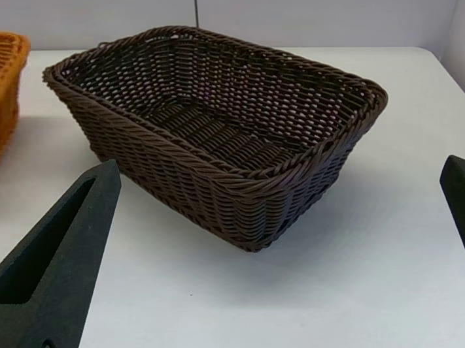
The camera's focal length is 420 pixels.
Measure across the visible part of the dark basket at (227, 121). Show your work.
Real span ≈ 19.5 cm
Opposite edges: (146, 191), (246, 41)
Span in pixels = sqrt((246 - 146)^2 + (191 - 41)^2) = 180 px
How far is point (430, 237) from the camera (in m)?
0.36
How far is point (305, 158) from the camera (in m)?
0.31
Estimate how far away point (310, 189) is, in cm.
35.8
